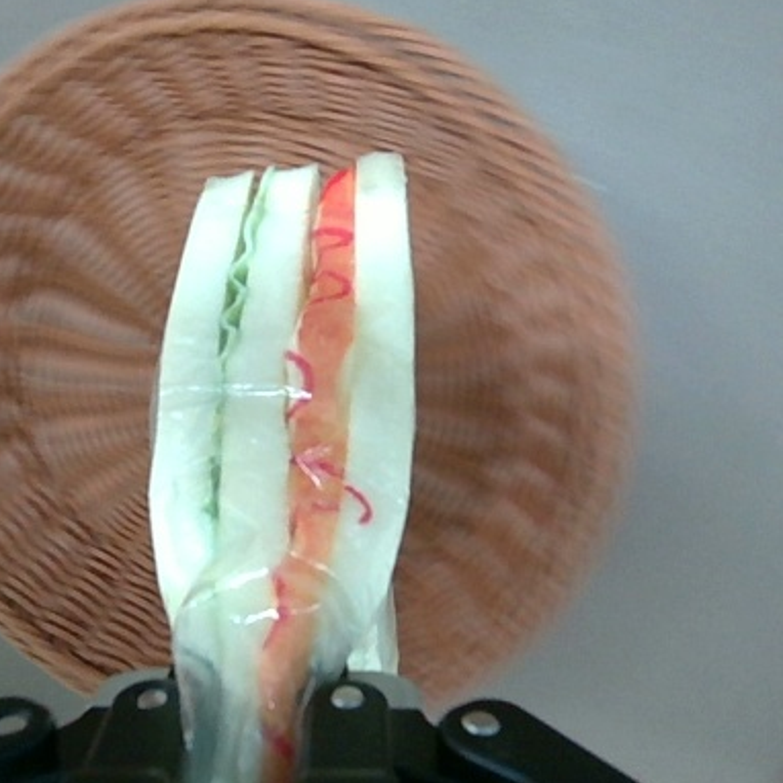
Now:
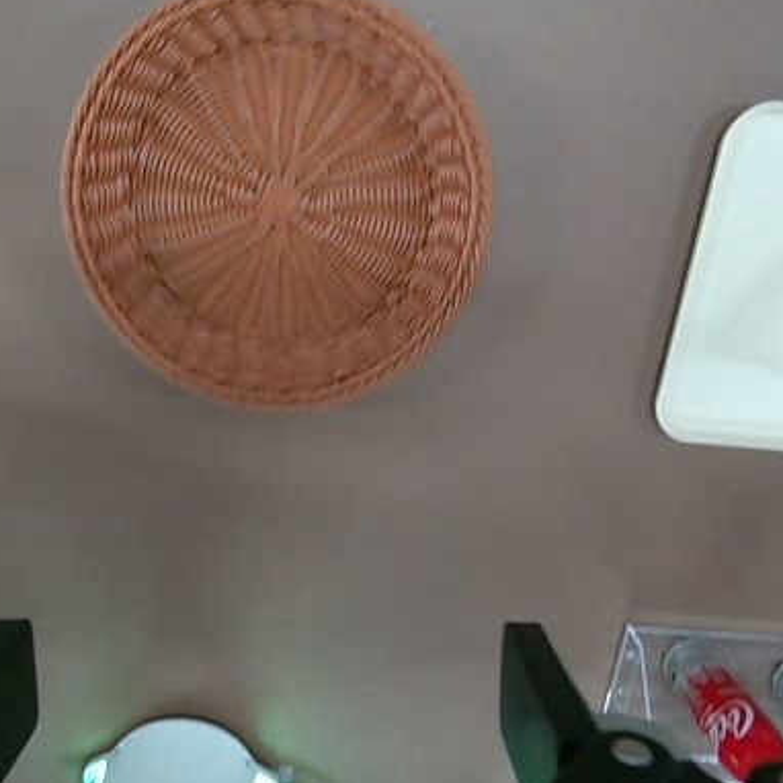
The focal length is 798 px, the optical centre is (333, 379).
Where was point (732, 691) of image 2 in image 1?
out of view
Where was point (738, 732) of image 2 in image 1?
out of view
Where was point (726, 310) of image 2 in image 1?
out of view
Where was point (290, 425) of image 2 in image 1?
hidden
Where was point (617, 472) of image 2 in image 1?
out of view
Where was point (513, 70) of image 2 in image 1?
[704, 299]
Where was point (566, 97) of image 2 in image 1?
[778, 370]
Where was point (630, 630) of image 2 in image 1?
out of view
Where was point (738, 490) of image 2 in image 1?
out of view
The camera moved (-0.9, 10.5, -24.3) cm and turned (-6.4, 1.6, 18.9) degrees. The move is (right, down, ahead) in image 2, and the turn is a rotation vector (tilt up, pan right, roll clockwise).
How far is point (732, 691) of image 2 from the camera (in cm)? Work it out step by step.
Match in image 1: out of view, so can't triangulate
Depth ~ 66.2 cm
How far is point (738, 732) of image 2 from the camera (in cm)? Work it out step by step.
Match in image 1: out of view, so can't triangulate
Depth ~ 62.4 cm
